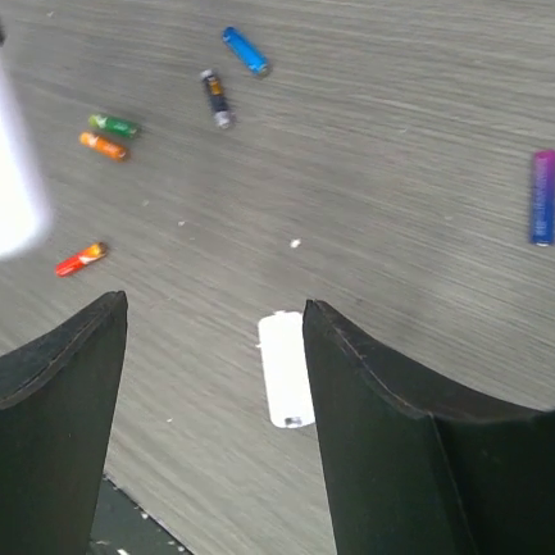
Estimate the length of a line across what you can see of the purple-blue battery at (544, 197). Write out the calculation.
Physical size ≈ 4.3 cm
Endpoints: (543, 245), (546, 150)
Size in pixels = sqrt((546 - 543)^2 + (245 - 150)^2) = 95 px
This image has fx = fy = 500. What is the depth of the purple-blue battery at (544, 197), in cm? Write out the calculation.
Distance = focal length * physical size / size in pixels = 500 * 4.3 / 95 = 22.6 cm
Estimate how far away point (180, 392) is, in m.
0.309
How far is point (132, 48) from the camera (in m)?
0.369
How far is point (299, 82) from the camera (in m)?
0.298
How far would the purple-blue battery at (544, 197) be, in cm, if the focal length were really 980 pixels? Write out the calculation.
Distance = focal length * physical size / size in pixels = 980 * 4.3 / 95 = 44.4 cm
